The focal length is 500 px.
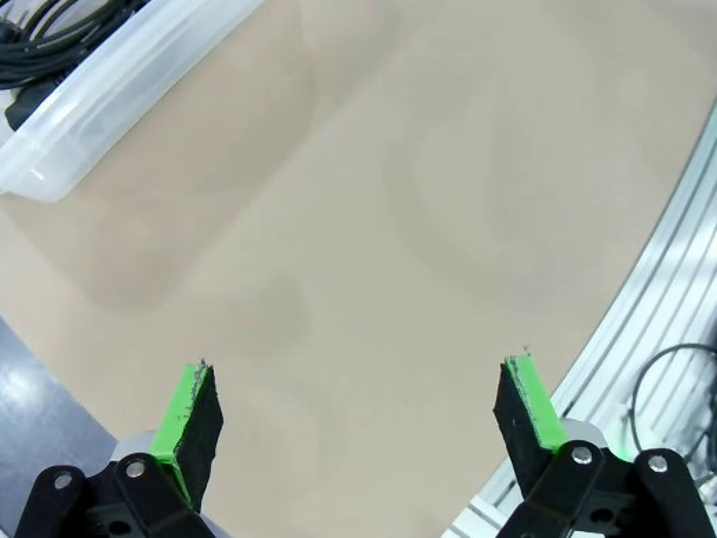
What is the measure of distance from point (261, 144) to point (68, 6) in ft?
0.709

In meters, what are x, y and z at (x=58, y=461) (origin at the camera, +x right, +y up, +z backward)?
(-0.798, -0.506, -1.091)

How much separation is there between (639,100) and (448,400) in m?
0.333

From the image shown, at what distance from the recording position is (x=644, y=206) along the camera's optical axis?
0.390m

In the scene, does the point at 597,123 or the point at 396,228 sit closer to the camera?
the point at 396,228

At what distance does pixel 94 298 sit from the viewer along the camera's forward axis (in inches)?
12.77

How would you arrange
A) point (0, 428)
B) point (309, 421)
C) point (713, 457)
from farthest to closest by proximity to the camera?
point (0, 428), point (713, 457), point (309, 421)

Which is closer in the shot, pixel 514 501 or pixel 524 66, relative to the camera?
pixel 524 66

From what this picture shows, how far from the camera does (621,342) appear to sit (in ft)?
1.734

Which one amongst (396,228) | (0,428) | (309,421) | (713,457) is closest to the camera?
(309,421)

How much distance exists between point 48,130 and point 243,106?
0.157 meters

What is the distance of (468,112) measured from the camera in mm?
379

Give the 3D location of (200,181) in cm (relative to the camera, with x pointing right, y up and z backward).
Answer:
(-11.4, 6.4, -34.6)

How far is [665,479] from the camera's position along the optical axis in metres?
0.084

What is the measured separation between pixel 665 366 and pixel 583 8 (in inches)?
16.71

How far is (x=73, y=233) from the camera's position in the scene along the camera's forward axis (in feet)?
1.079

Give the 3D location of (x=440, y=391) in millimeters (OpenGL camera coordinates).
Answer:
(58, -87, -346)

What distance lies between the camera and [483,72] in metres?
0.387

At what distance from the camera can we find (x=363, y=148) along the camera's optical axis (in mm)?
364

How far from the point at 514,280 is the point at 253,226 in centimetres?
19.7

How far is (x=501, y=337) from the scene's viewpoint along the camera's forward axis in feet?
1.171

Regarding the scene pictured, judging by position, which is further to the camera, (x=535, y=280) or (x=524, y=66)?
(x=524, y=66)

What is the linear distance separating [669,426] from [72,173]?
68.2 cm
